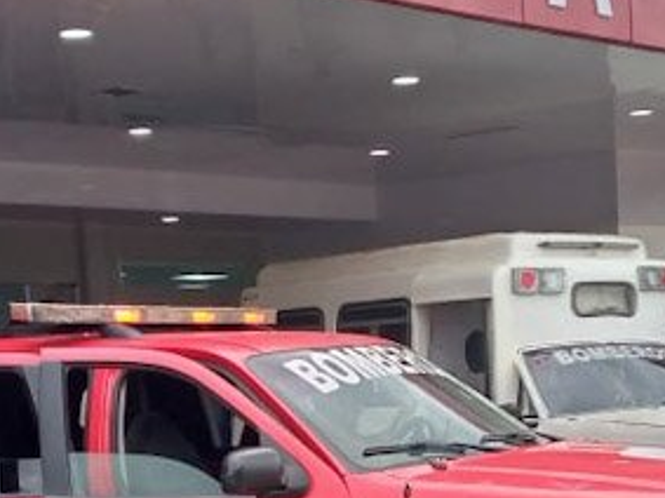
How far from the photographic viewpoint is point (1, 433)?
5.86 metres

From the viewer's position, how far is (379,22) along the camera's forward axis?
9715 mm

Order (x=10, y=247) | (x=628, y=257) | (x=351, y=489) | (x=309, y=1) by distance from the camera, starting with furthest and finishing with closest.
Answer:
(x=10, y=247), (x=628, y=257), (x=309, y=1), (x=351, y=489)

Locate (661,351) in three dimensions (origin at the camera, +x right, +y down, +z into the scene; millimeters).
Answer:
(2270, 715, 10494)

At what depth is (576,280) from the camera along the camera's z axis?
10.6 metres

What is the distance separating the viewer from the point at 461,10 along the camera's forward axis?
8935 millimetres

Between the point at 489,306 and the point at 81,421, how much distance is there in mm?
4949

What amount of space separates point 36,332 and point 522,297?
4.64 meters

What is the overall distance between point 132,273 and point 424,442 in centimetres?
1308

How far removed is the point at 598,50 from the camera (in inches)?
428

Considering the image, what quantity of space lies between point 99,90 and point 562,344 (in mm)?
4477

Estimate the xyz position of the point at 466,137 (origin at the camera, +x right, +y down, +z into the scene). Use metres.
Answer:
(1.37, -1.15, 15.50)

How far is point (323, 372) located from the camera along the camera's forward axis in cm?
575

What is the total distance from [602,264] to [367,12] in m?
2.79

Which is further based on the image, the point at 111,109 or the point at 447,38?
the point at 111,109

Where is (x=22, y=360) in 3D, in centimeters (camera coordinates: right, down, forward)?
(-125, 45, 585)

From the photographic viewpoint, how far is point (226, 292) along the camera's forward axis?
1975 cm

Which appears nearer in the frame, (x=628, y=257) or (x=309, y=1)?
(x=309, y=1)

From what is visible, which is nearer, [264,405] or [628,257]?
[264,405]

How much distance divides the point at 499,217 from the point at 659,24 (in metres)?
7.54

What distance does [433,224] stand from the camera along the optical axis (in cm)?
1838

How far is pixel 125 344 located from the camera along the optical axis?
578 centimetres

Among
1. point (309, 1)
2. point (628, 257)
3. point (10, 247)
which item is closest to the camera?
point (309, 1)
